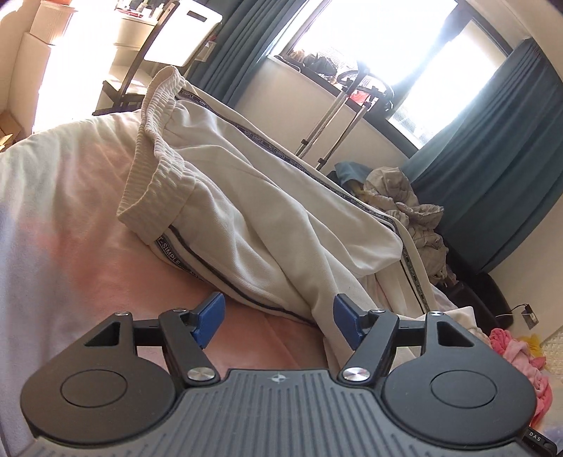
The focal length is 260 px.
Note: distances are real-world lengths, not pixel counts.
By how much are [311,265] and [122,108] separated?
4.196 ft

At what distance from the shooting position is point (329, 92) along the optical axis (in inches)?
59.28

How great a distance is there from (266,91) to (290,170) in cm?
141.5

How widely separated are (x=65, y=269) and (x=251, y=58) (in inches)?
67.25

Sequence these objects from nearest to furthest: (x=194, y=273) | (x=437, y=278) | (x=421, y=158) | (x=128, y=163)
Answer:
(x=194, y=273)
(x=128, y=163)
(x=437, y=278)
(x=421, y=158)

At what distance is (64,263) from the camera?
164 mm

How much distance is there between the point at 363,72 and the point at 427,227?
36.06 inches

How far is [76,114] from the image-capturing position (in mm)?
793

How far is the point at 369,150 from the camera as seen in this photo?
1.635 metres

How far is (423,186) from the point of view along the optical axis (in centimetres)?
156.5

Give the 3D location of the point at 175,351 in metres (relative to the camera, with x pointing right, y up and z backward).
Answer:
(-0.032, -0.036, -0.071)

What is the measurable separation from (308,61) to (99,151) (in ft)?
6.130

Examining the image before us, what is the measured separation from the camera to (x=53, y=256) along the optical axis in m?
0.159

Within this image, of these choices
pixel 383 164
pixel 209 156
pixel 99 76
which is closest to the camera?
pixel 209 156

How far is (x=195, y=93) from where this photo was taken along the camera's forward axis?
39.7 centimetres

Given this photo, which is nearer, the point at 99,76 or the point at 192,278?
the point at 192,278

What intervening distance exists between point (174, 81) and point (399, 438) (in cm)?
46.2

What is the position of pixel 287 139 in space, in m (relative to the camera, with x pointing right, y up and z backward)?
(0.063, 0.644, -1.700)

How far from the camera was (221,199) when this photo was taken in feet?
0.824

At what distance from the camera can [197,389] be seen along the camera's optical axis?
0.176ft

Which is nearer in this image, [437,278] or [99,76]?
[99,76]

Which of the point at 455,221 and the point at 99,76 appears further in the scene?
the point at 455,221

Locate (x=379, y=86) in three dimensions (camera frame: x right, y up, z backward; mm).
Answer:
(518, 762, -1127)
